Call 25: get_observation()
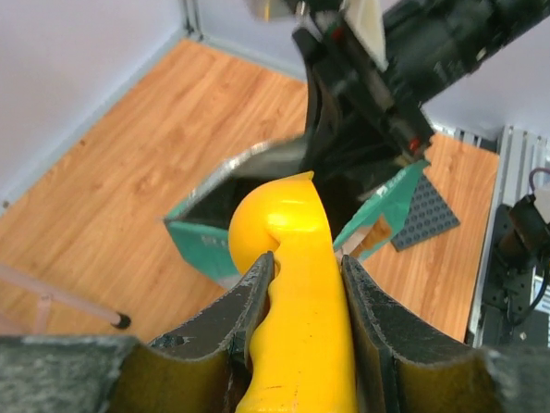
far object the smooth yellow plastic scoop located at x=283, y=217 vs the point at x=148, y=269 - the point at x=148, y=269
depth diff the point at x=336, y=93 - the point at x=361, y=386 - 115 mm
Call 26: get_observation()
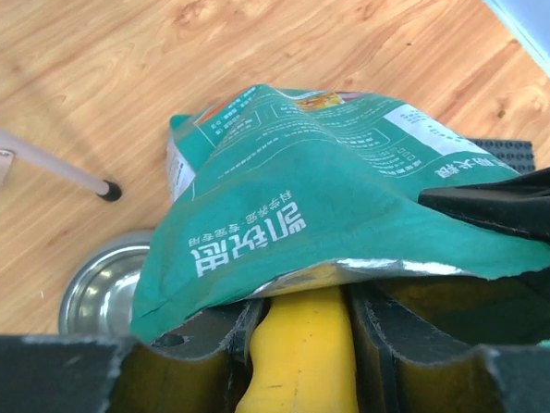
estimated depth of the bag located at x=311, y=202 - 134 mm
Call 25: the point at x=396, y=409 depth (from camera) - 59 mm
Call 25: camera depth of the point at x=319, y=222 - 165 mm
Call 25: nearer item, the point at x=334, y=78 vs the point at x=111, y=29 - the point at x=334, y=78
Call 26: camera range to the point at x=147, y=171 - 448 mm
